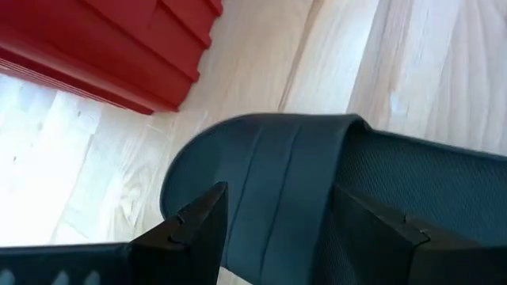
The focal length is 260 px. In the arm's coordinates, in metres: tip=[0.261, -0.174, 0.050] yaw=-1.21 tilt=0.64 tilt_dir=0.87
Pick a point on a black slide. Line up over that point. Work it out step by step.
Black slide: at (282, 157)
Spot straight below the gripper: (286, 190)
Offset right in the image ≈ -0.002 m
Offset up in the image ≈ 0.017 m
Image right, in the arm's axes = (cos(yaw), sin(yaw)) = (cos(-1.21), sin(-1.21)) = (0.353, -0.936)
Image up, in the arm's axes = (-sin(yaw), cos(yaw)) = (0.936, 0.353)
Move = offset right × image right + offset up × image up = -0.002 × (0.353, -0.936) + 0.017 × (0.936, 0.353) = (0.015, 0.008) m
New position = tip + move = (0.261, -0.174) + (0.015, 0.008) = (0.276, -0.166) m
Length of the move = √(0.015² + 0.008²) = 0.017 m
Lined up already (within 0.02 m)? 0.017 < 0.02, so yes
